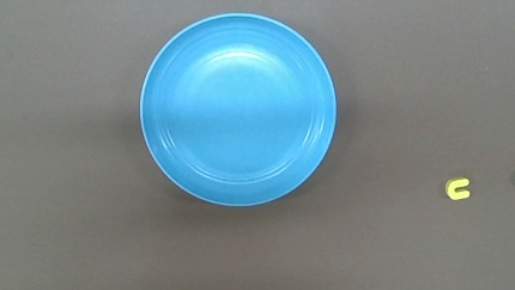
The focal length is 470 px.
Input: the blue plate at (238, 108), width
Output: Around 0.198 meters, I'd say.
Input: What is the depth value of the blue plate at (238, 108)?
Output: Close to 0.481 meters.
